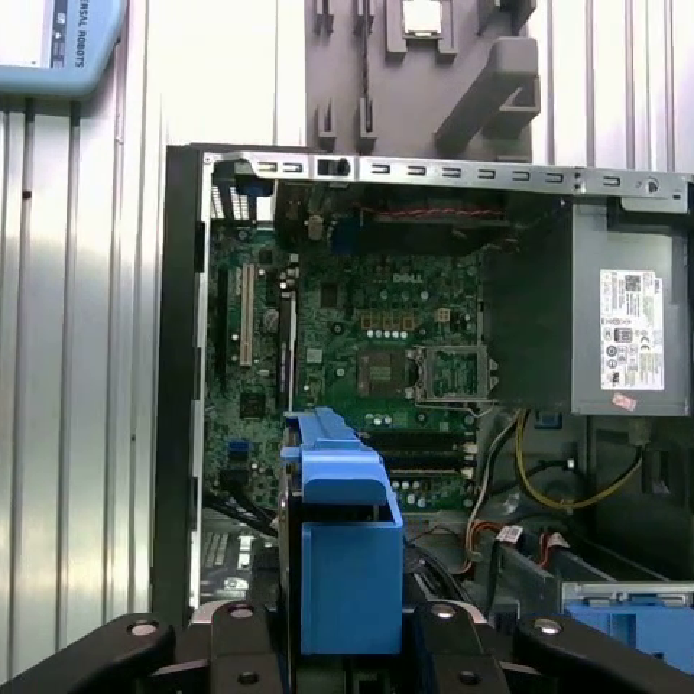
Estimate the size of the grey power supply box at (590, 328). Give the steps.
True size: about 13.8 cm
Opposite edges: (589, 414), (593, 200)
Size in pixels = sqrt((593 - 589)^2 + (414 - 200)^2) = 214 px
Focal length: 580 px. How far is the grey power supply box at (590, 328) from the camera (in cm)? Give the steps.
Distance from the camera = focal length * true size / size in pixels = 580 * 13.8 / 214 = 37.4 cm
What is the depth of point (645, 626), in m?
0.35
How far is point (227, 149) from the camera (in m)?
0.36
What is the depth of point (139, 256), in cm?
51.1
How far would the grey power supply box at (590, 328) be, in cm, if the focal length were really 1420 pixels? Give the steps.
Distance from the camera = focal length * true size / size in pixels = 1420 * 13.8 / 214 = 91.6 cm
